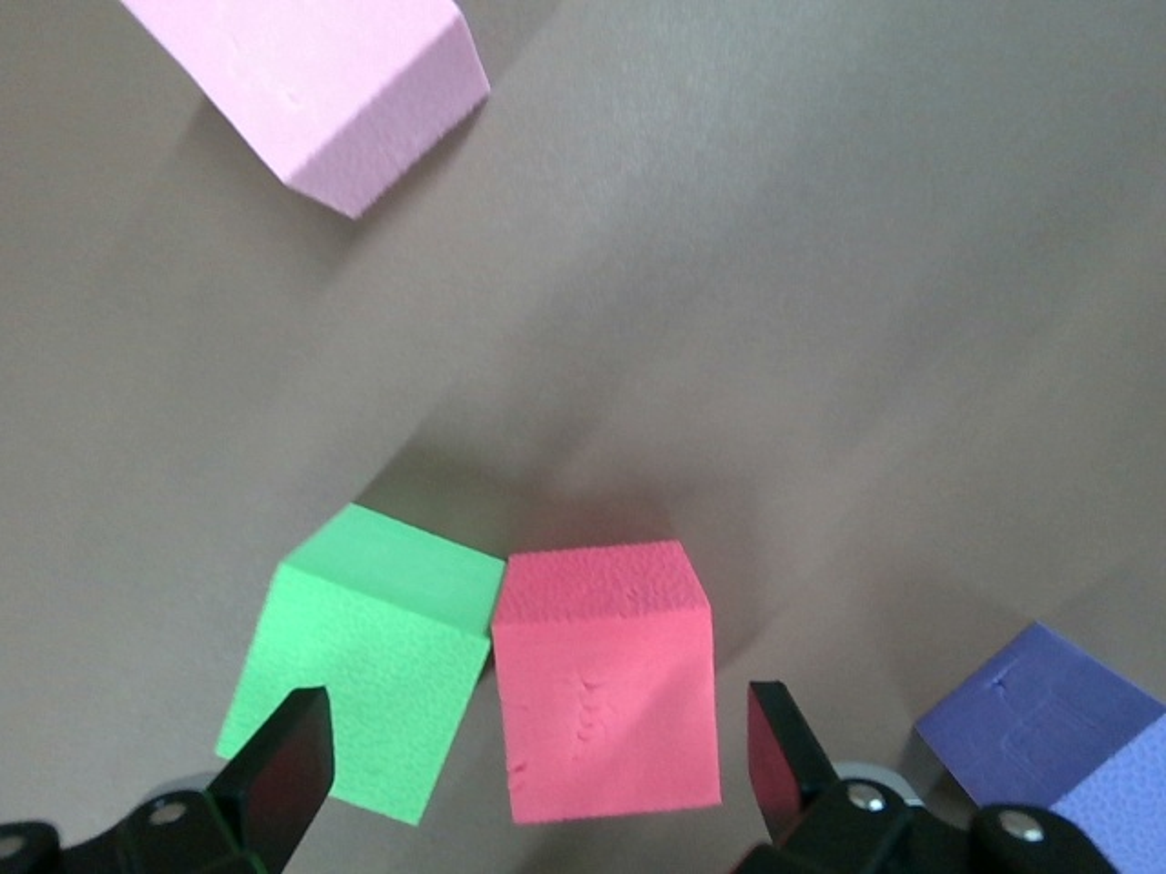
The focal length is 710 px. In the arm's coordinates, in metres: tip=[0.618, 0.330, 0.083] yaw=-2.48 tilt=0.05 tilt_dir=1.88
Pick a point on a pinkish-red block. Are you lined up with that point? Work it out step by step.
Pinkish-red block: at (602, 629)
Spot straight below the gripper: (548, 641)
Error right in the picture ~ 0.014 m
Error up in the picture ~ 0.003 m
Picture right, in the arm's axes = (cos(yaw), sin(yaw)) = (cos(-2.48), sin(-2.48)) = (-0.789, -0.614)
Picture up, in the arm's axes = (-sin(yaw), cos(yaw)) = (0.614, -0.789)
Move = error right * picture right + error up * picture up = 0.014 * (-0.789, -0.614) + 0.003 * (0.614, -0.789) = (-0.009, -0.011) m
New position = tip + move = (0.618, 0.330) + (-0.009, -0.011) = (0.609, 0.319) m
Distance to move = sqrt((-0.009)**2 + (-0.011)**2) = 0.014 m
Lined up (within 0.02 m)? 0.014 < 0.02, so yes
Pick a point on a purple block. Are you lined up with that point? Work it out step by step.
Purple block: at (1043, 714)
Spot straight below the gripper: (548, 641)
Error right in the picture ~ 0.157 m
Error up in the picture ~ -0.041 m
Picture right, in the arm's axes = (cos(yaw), sin(yaw)) = (cos(-2.48), sin(-2.48)) = (-0.789, -0.614)
Picture up, in the arm's axes = (-sin(yaw), cos(yaw)) = (0.614, -0.789)
Move = error right * picture right + error up * picture up = 0.157 * (-0.789, -0.614) + (-0.041) * (0.614, -0.789) = (-0.149, -0.064) m
New position = tip + move = (0.618, 0.330) + (-0.149, -0.064) = (0.469, 0.266) m
Distance to move = sqrt((-0.149)**2 + (-0.064)**2) = 0.162 m
Lined up (within 0.02 m)? 0.162 >= 0.02, so no
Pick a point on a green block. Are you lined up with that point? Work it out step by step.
Green block: at (378, 610)
Spot straight below the gripper: (548, 641)
Error right in the picture ~ -0.045 m
Error up in the picture ~ 0.010 m
Picture right, in the arm's axes = (cos(yaw), sin(yaw)) = (cos(-2.48), sin(-2.48)) = (-0.789, -0.614)
Picture up, in the arm's axes = (-sin(yaw), cos(yaw)) = (0.614, -0.789)
Move = error right * picture right + error up * picture up = -0.045 * (-0.789, -0.614) + 0.010 * (0.614, -0.789) = (0.042, 0.020) m
New position = tip + move = (0.618, 0.330) + (0.042, 0.020) = (0.660, 0.350) m
Distance to move = sqrt(0.042**2 + 0.020**2) = 0.047 m
Lined up (within 0.02 m)? 0.047 >= 0.02, so no
